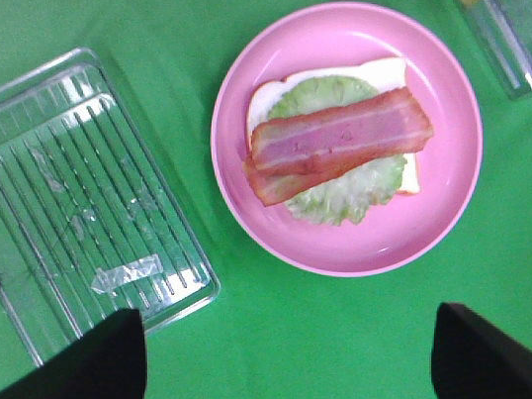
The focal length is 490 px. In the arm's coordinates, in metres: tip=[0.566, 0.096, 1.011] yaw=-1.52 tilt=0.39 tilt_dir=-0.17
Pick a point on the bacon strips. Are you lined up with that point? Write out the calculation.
Bacon strips: at (339, 144)
Spot straight below the gripper: (249, 256)
Gap right in the picture ≈ 0.066 m
Gap up in the picture ≈ 0.089 m
Picture right, in the arm's axes = (cos(yaw), sin(yaw)) = (cos(-1.52), sin(-1.52)) = (0.051, -0.999)
Picture up, in the arm's axes = (-sin(yaw), cos(yaw)) = (0.999, 0.051)
Move = gap right * picture right + gap up * picture up = 0.066 * (0.051, -0.999) + 0.089 * (0.999, 0.051) = (0.092, -0.061) m
Goal = tip + move = (0.566, 0.096) + (0.092, -0.061) = (0.658, 0.035) m
Length of the move = sqrt(0.092^2 + (-0.061)^2) = 0.110 m
Lined up (within 0.02 m)? 0.110 >= 0.02, so no
